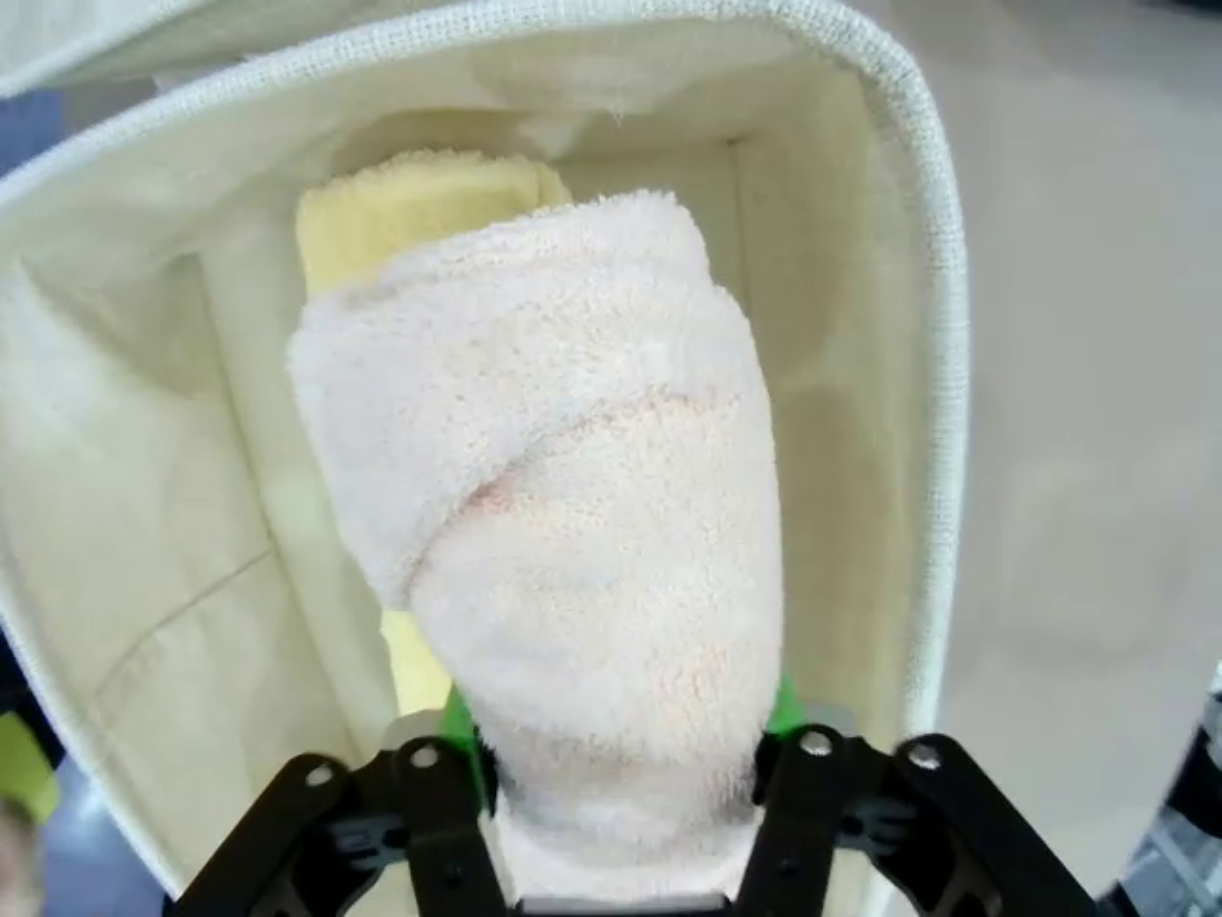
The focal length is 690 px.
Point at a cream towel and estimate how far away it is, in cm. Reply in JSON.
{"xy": [537, 405], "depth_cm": 9.8}
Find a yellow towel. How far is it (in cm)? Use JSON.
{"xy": [417, 199], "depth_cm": 16.4}
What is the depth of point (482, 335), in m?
0.100
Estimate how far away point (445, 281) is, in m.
0.101
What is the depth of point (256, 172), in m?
0.151
